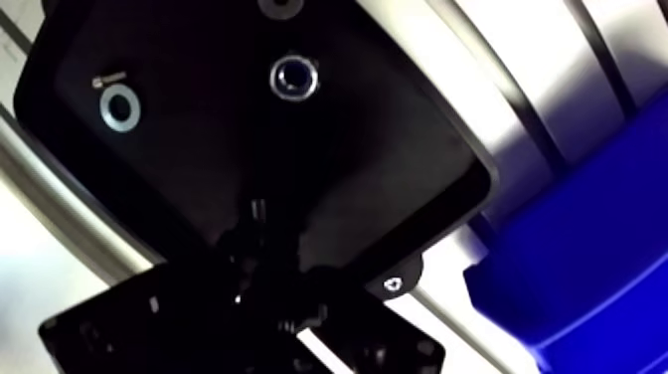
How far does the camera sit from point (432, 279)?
Around 7.7 inches.
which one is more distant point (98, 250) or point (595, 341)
Point (98, 250).
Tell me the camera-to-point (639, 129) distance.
Around 5.3 inches.
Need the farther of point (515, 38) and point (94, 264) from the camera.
Point (94, 264).
